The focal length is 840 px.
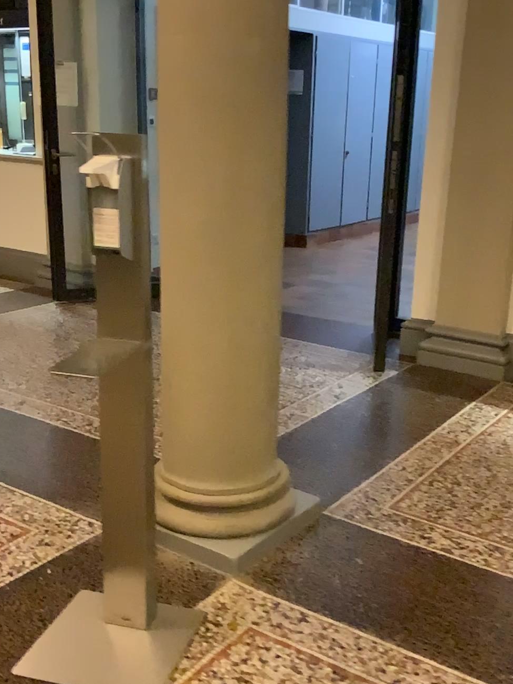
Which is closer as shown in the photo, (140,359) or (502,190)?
(140,359)

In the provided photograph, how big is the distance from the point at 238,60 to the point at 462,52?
7.95 ft

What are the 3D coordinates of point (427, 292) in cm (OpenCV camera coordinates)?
(98, -28, 479)

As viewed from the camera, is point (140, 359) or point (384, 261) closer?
point (140, 359)

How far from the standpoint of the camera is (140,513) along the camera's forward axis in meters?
2.27

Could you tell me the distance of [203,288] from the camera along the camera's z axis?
8.47ft

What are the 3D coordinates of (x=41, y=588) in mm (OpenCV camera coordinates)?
(-644, 739, 2535)

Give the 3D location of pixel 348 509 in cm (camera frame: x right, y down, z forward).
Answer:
(34, 61, 306)

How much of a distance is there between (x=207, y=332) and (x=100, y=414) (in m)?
0.53

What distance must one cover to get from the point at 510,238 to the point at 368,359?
1.02 metres

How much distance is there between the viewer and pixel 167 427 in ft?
8.96

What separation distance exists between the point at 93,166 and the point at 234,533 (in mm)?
1313

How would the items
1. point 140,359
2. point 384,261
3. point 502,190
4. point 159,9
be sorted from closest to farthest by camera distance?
1. point 140,359
2. point 159,9
3. point 502,190
4. point 384,261

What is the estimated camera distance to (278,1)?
2.34 meters

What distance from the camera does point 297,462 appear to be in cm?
347

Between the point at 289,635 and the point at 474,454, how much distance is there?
1.53 metres

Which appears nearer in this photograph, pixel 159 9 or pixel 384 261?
pixel 159 9

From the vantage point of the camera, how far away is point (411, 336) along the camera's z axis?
490 cm

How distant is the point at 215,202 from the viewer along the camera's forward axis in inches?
98.2

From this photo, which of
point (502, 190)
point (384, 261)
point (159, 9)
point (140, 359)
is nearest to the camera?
point (140, 359)

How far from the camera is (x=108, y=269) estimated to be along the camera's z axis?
2060mm

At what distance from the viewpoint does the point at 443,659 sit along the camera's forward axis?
7.36 ft

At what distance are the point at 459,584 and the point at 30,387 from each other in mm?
2509
